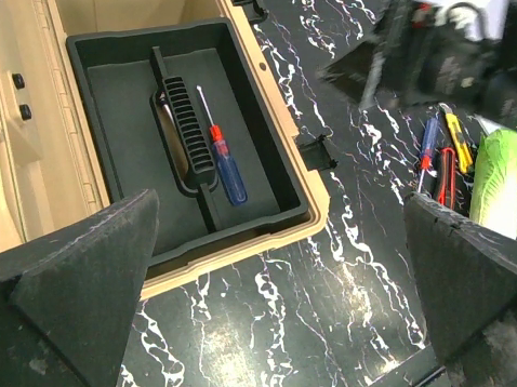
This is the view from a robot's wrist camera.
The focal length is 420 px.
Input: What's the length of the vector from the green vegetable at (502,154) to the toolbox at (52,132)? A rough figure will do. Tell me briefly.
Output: I'd say 28 inches.
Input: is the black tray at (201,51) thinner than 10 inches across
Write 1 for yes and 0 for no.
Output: 1
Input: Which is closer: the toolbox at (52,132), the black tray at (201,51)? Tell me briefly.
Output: It's the toolbox.
